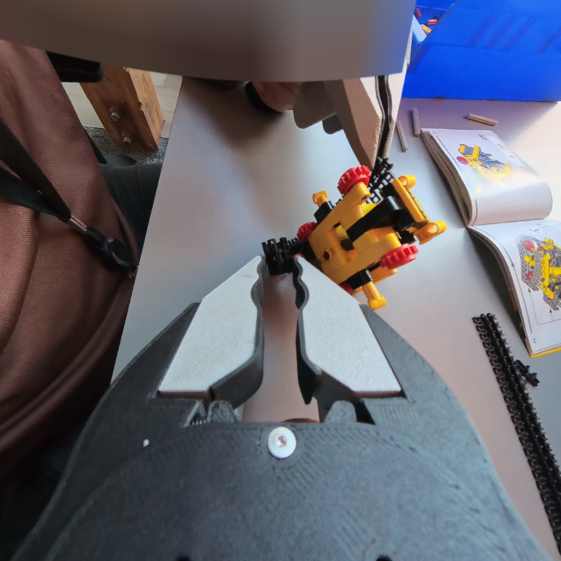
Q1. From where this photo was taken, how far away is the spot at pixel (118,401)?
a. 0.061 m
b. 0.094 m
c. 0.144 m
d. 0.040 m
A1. a

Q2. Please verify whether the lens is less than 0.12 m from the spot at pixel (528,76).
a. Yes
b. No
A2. b

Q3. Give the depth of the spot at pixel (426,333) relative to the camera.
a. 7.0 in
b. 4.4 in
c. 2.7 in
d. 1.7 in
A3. a

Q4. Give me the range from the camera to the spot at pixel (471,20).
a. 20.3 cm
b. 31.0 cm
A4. a

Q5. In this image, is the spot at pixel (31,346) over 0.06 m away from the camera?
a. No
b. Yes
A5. b

